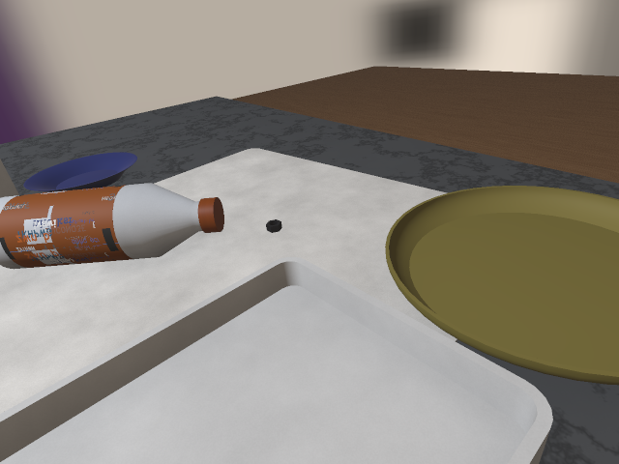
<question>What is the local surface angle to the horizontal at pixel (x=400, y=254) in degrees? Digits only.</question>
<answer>38</answer>
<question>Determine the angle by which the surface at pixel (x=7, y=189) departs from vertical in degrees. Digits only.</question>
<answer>0</answer>
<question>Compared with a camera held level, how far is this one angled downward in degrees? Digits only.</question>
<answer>30</answer>
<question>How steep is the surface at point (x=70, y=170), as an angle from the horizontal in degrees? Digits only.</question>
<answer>29</answer>
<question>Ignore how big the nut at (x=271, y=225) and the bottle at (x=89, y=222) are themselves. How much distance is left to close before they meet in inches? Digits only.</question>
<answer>1.5</answer>
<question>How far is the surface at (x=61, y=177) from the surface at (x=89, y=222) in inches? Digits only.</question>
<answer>12.7</answer>
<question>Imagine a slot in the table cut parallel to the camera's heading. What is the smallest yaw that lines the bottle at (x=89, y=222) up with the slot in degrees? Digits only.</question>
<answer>85</answer>
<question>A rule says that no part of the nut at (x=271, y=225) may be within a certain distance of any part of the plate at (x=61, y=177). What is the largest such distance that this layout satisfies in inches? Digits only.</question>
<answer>10.4</answer>
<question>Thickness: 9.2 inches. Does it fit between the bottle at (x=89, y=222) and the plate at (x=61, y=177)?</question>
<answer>no</answer>
